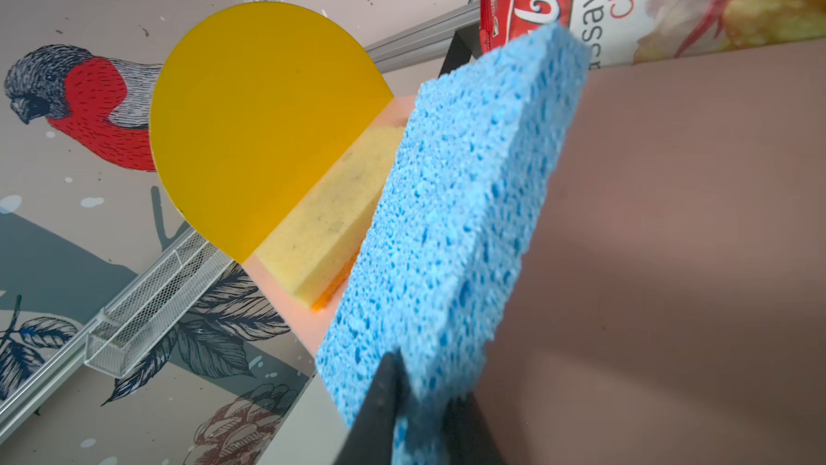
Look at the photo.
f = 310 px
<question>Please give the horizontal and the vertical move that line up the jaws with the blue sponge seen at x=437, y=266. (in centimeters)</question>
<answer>right: 0.4, up: 3.6</answer>
